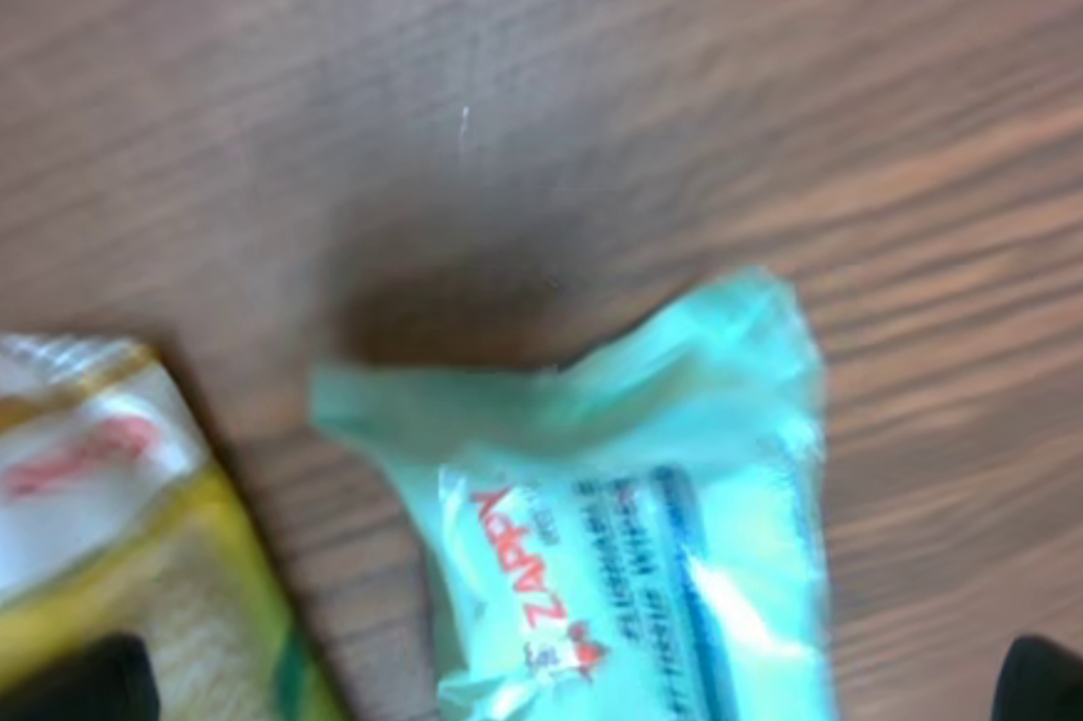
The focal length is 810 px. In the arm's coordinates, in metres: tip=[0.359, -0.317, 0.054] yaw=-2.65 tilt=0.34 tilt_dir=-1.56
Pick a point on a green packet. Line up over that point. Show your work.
Green packet: pixel (603, 479)
Where the gripper would land: (527, 592)
Error right in the picture ≈ 0.010 m
Error up in the picture ≈ 0.019 m
Picture right, in the arm's axes = (cos(yaw), sin(yaw)) = (cos(-2.65), sin(-2.65)) = (-0.882, -0.472)
Picture up, in the arm's axes = (-sin(yaw), cos(yaw)) = (0.472, -0.882)
Move = error right * picture right + error up * picture up = 0.010 * (-0.882, -0.472) + 0.019 * (0.472, -0.882) = (0.000, -0.021) m
Goal = tip + move = (0.359, -0.317) + (0.000, -0.021) = (0.359, -0.338) m
Length of the move = sqrt(0.000^2 + (-0.021)^2) = 0.021 m
Lined up already (within 0.02 m)? 0.021 >= 0.02, so no
